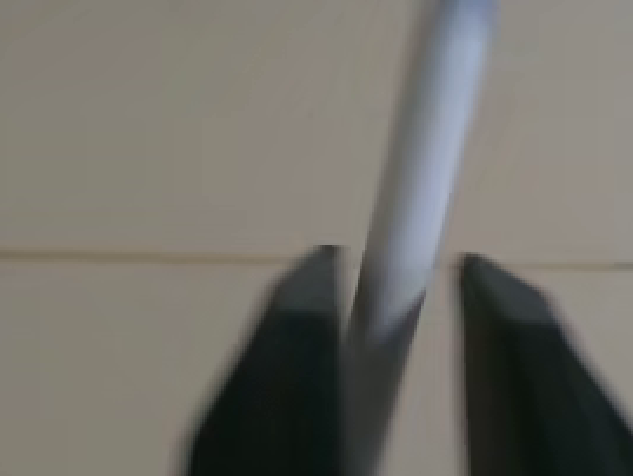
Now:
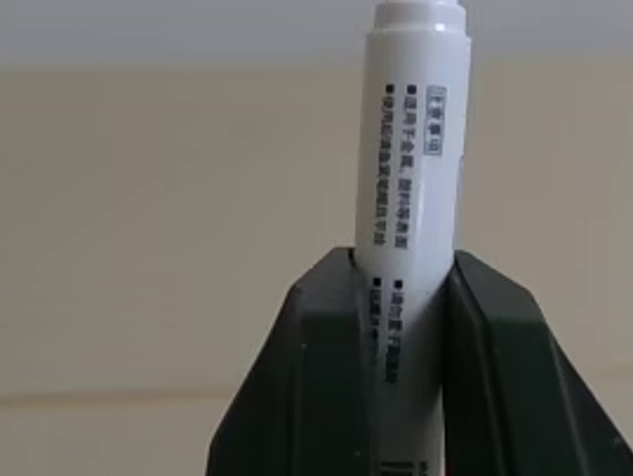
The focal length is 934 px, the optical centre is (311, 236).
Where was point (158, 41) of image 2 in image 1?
out of view
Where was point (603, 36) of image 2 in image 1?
out of view
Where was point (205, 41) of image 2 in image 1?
out of view
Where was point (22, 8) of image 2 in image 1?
out of view
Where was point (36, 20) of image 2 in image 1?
out of view
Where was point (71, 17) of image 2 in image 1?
out of view
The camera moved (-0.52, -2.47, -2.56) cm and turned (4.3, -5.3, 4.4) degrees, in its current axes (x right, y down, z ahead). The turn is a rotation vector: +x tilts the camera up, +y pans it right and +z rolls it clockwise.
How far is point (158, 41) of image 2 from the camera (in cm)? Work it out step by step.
In image 1: out of view, so can't triangulate
Estimated depth ≈ 82.4 cm
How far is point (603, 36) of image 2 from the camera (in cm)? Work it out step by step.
In image 1: out of view, so can't triangulate
Estimated depth ≈ 85.5 cm
